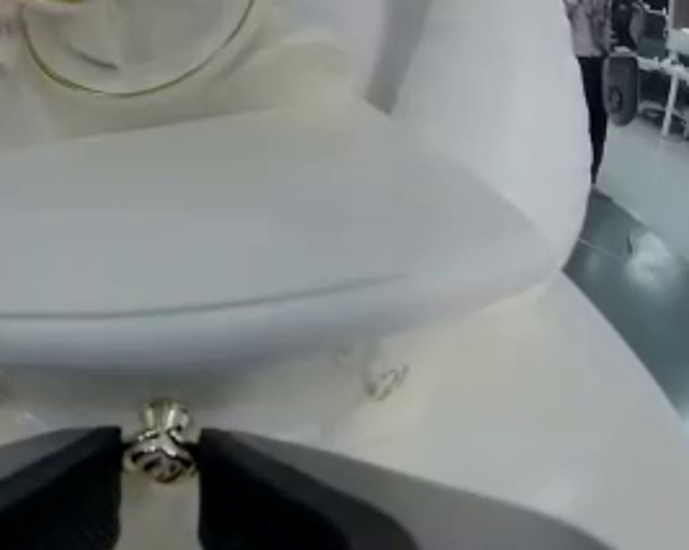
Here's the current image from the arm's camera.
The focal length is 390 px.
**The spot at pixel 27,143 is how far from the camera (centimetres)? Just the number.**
14.4

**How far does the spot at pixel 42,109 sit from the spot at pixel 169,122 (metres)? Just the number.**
0.066

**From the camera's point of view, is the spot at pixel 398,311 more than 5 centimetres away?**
yes

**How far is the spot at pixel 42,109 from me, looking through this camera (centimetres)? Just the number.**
13.8

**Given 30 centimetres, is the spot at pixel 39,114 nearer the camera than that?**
yes

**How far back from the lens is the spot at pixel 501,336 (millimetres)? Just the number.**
196

